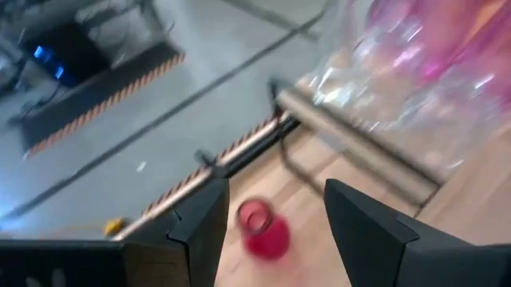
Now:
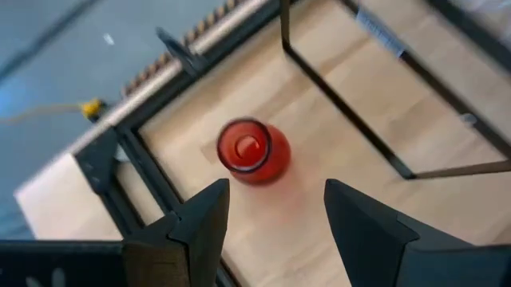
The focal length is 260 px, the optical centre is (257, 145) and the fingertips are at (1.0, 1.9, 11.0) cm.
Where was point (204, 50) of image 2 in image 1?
[230, 160]
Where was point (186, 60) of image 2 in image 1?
[215, 168]
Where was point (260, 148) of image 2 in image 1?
[265, 218]
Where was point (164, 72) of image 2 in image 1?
[194, 181]
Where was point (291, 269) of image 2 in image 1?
out of view
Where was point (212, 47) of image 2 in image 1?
[236, 158]
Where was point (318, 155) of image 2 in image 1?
[313, 237]
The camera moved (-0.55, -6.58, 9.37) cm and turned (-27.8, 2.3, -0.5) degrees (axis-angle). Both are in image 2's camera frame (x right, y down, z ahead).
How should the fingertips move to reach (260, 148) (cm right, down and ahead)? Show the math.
Match in image 1: (265, 218)
Lens distortion: small
Without the rotation = (265, 218) rotated by (27.8, -2.3, 0.5) degrees = (254, 89)
Disparity in y = 89 - 148 = -59 px
Pixels from centre = 89 - 145 = -56 px
Depth = (focal length * move down - pixels from centre * move ahead) / disparity = (260 * (-6.58) - (-56) * 9.37) / (-59) = (-1710.8 - (-524.72)) / (-59) = -1186.08 / (-59) = 20.1 cm
Right of the camera = (x - centre x) * depth / focal length = (260 - 257) * 20.1 / 260 = 0.2 cm
Down from the camera = (y - centre y) * depth / focal length = (148 - 145) * 20.1 / 260 = 0.2 cm
Offset = (right, down, depth) - fingertips = (0.2, 0.2, 20.1) - (1.0, 1.9, 11.0) = (-0.8, -1.7, 9.1) cm
Between the fingers? no
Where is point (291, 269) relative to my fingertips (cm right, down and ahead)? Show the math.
Match in image 1: out of view, so can't triangulate
Depth by eye: about 27.2 cm
Right of the camera = (x - centre x) * depth / focal length = (291 - 257) * 27.2 / 260 = 3.6 cm
Down from the camera = (y - centre y) * depth / focal length = (269 - 145) * 27.2 / 260 = 13.0 cm
Offset = (right, down, depth) - fingertips = (3.6, 13.0, 27.2) - (1.0, 1.9, 11.0) = (2.6, 11.1, 16.2) cm
Between the fingers? no
